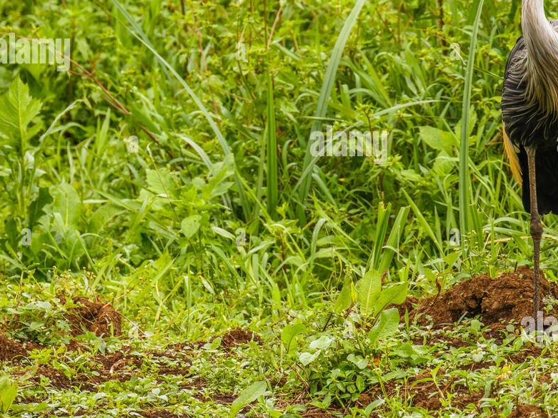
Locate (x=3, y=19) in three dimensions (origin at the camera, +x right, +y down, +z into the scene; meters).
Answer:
(-1.87, -1.29, 14.55)

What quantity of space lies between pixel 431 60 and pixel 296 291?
6.63ft

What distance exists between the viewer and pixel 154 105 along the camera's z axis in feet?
41.9

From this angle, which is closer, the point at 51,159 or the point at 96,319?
the point at 96,319

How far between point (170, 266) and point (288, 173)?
56.7 inches

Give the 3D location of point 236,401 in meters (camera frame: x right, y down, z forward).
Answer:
(-0.15, 0.68, 7.60)

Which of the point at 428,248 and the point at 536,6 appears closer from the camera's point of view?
the point at 536,6

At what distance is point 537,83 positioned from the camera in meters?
8.64

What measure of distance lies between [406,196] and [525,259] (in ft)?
2.84

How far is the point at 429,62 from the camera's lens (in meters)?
11.5

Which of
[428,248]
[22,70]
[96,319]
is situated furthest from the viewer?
[22,70]

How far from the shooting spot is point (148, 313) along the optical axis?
9.73m

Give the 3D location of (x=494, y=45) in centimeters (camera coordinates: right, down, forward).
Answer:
(119, -90, 1173)

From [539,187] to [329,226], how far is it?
160cm

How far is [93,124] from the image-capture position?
1334 cm

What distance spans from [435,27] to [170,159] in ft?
5.61

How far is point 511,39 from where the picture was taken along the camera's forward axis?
37.6 ft

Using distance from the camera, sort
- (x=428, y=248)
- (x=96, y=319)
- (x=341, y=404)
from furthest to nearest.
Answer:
(x=428, y=248), (x=96, y=319), (x=341, y=404)

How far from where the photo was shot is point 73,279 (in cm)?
996

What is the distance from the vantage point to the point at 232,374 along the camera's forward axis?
8302mm

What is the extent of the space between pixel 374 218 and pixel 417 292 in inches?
61.8

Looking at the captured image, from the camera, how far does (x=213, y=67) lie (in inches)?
483
